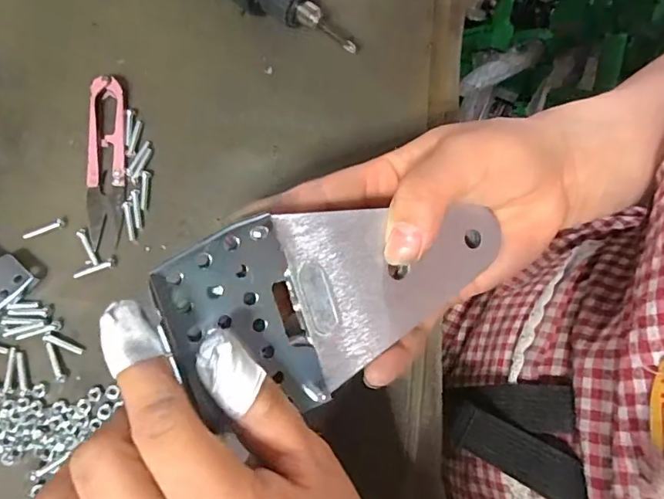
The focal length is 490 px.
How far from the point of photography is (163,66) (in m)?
0.31

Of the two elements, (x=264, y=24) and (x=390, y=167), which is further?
(x=264, y=24)

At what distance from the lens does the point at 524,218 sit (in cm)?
21.2

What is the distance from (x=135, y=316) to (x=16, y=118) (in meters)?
0.22

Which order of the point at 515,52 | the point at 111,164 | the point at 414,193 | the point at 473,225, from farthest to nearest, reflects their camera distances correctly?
the point at 515,52 → the point at 111,164 → the point at 473,225 → the point at 414,193

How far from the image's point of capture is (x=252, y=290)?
0.17m

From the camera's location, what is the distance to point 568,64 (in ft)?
2.86

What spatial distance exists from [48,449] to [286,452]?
0.16m

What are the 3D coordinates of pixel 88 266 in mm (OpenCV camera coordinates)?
(-135, 9, 271)

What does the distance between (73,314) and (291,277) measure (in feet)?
0.51

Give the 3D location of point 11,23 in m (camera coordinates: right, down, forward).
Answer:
(-0.205, -0.144, 0.313)

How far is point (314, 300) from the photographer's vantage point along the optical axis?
179 millimetres

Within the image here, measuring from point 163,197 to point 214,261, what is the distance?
13.6 centimetres

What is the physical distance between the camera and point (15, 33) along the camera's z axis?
12.24 inches

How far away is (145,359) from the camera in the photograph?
144 mm

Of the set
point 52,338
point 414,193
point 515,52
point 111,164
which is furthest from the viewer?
point 515,52

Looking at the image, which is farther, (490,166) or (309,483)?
(490,166)

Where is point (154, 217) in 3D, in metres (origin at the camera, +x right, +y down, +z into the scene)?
(-0.101, -0.018, 0.279)

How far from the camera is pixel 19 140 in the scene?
0.29 m

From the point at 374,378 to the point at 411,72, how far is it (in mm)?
202

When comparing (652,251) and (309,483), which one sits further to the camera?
(652,251)

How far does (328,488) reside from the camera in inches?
6.18

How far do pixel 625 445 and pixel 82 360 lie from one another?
260 millimetres
